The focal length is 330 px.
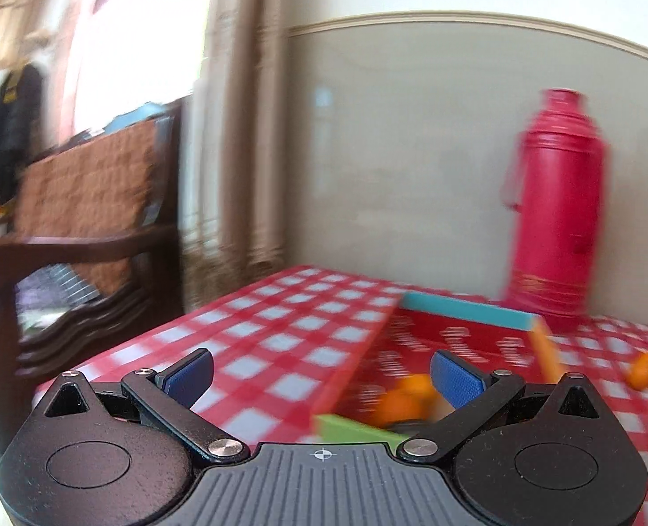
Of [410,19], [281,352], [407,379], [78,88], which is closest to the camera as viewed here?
[407,379]

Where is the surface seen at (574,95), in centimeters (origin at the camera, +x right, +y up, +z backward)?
(37.1, 25.2, -34.0)

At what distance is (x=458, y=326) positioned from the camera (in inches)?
13.99

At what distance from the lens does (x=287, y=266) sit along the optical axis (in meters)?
0.747

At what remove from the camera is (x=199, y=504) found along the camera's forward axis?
1.66 inches

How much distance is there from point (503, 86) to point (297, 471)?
25.71 inches

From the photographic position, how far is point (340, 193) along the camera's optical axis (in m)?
0.664

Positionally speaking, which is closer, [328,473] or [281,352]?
[328,473]

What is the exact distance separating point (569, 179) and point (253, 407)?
0.457 meters

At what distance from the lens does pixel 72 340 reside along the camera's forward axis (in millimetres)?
512

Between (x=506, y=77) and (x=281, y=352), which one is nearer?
(x=281, y=352)

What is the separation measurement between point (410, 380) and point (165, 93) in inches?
46.26

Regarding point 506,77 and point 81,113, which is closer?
point 506,77

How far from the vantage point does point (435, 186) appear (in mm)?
578

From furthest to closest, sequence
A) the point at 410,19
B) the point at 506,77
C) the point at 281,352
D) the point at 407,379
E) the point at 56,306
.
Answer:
1. the point at 56,306
2. the point at 410,19
3. the point at 506,77
4. the point at 281,352
5. the point at 407,379

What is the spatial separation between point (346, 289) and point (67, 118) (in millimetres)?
1751

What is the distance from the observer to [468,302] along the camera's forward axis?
1.145 ft

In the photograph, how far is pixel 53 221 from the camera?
3.192 feet

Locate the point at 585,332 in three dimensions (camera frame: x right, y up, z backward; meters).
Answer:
(0.402, -0.104, -0.385)

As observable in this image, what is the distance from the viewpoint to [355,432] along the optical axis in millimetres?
158

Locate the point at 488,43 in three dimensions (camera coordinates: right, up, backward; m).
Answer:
(0.310, 0.419, -0.472)

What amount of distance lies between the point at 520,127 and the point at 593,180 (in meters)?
0.208

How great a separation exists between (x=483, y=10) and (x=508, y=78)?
16.2 cm
